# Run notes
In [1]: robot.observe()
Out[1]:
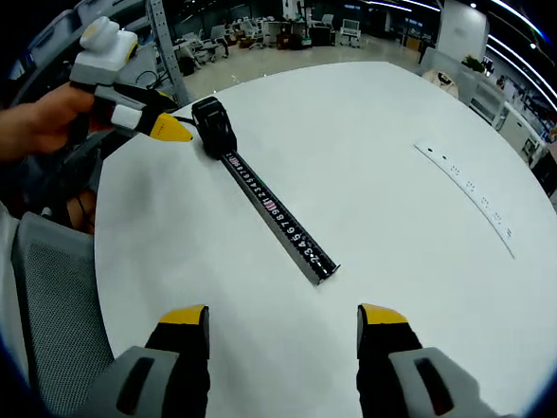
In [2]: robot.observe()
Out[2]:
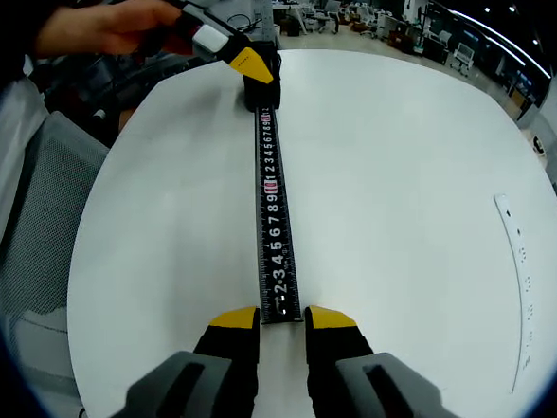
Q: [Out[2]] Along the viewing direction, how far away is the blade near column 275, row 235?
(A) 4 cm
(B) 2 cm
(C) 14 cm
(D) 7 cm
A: C
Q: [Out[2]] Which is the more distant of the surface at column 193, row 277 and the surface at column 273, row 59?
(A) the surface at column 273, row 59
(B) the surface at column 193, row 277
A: A
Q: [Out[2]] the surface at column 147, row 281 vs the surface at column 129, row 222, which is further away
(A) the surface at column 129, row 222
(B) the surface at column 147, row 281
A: A
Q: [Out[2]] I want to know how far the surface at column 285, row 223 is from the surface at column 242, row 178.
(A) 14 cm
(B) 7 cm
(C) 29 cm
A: B
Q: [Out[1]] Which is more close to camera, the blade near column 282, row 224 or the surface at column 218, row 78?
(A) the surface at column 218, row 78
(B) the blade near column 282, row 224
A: B
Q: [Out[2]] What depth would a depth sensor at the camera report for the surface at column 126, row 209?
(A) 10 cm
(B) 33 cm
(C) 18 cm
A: C
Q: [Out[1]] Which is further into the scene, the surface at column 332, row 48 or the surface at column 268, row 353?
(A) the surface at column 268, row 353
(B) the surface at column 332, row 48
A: B
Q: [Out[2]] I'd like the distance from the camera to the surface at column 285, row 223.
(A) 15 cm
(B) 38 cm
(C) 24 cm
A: A
